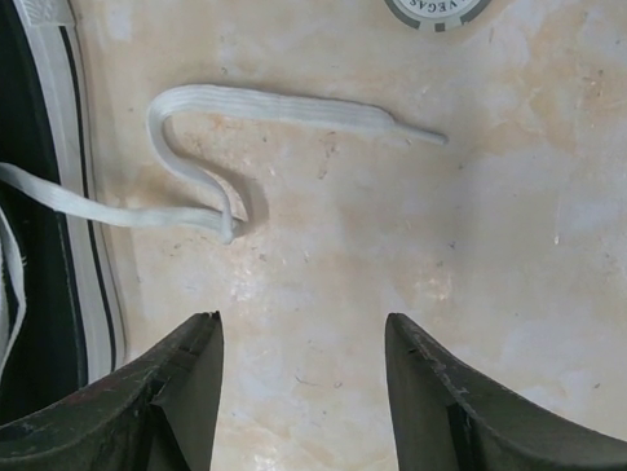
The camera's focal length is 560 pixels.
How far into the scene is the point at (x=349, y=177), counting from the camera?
About 8.3 inches
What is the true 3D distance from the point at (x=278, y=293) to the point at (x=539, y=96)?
About 4.9 inches
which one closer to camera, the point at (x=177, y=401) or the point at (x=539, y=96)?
The point at (x=177, y=401)
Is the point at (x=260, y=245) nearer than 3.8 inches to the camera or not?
No
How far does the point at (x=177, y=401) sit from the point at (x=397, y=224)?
About 5.1 inches
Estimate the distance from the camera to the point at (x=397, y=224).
About 8.2 inches
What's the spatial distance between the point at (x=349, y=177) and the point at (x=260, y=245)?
About 1.9 inches
